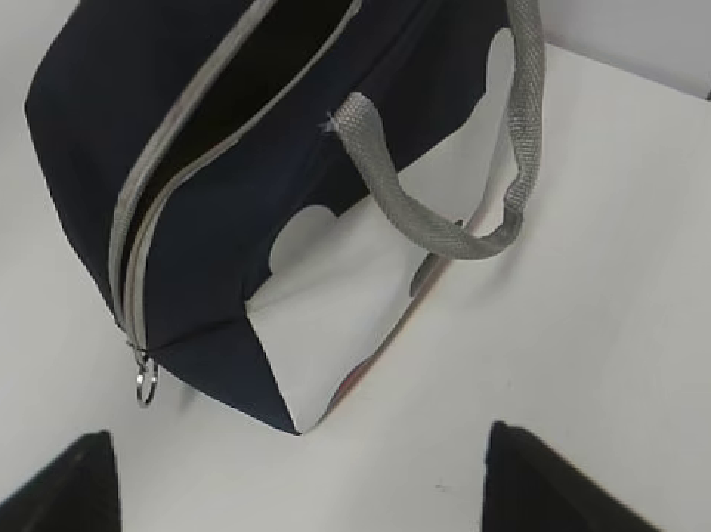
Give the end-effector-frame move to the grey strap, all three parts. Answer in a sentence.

The fingertips will meet the grey strap after a gripper-frame move of 0.9 in to the right, 1.4 in up and 5.7 in forward.

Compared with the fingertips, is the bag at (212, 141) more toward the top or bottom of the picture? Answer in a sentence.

The bag at (212, 141) is closer to the top edge than the fingertips.

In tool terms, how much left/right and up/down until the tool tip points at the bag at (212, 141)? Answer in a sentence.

You point straight at the bag at (212, 141) after moving 1.1 in to the left and 1.1 in up.

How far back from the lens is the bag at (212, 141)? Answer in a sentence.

The bag at (212, 141) has a depth from the camera of 9.7 in.

